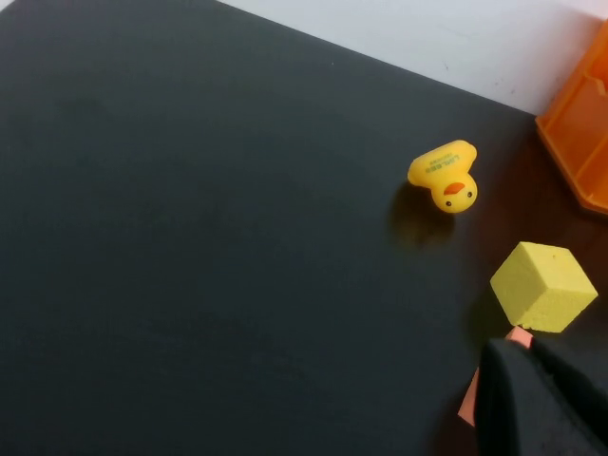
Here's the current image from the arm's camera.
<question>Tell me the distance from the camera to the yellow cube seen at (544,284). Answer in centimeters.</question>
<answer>31.4 centimetres</answer>
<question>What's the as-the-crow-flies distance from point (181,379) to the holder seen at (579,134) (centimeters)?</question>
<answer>43.0 centimetres</answer>
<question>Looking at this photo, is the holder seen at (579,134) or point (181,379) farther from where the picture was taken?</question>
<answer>the holder seen at (579,134)</answer>
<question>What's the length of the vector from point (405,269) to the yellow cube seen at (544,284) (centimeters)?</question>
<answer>7.6 centimetres</answer>
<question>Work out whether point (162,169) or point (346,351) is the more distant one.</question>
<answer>point (162,169)</answer>
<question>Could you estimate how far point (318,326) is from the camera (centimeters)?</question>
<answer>28.6 centimetres</answer>
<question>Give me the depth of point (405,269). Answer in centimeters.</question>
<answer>34.4 centimetres</answer>
